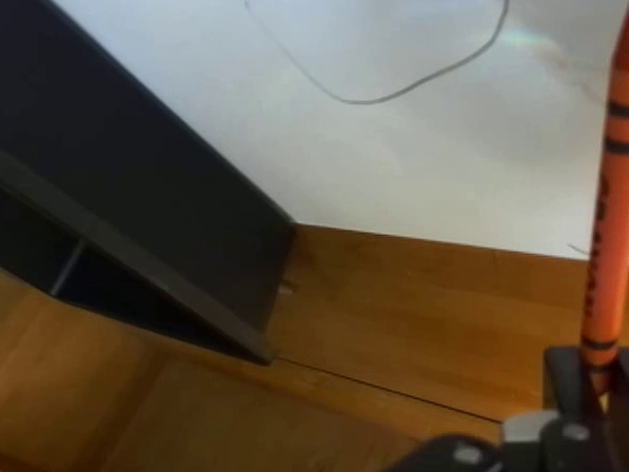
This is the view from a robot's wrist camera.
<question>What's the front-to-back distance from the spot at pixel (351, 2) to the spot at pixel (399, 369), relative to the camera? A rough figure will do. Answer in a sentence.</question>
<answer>Depth-wise, the spot at pixel (399, 369) exceeds the spot at pixel (351, 2) by 10 in.</answer>
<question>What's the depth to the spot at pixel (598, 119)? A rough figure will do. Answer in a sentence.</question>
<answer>The spot at pixel (598, 119) lies at roughly 6 in from the camera.</answer>
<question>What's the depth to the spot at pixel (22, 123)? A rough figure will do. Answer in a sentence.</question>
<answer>Along the camera's viewing axis, the spot at pixel (22, 123) is 9 in out.</answer>
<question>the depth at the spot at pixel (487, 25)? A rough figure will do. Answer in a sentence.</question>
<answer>The estimated depth of the spot at pixel (487, 25) from the camera is 6 in.</answer>
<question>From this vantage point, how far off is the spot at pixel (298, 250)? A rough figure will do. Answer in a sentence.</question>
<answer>The picture puts the spot at pixel (298, 250) at a depth of 13 in.</answer>
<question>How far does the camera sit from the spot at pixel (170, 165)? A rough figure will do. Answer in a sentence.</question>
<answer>The spot at pixel (170, 165) is at a depth of 10 in.</answer>
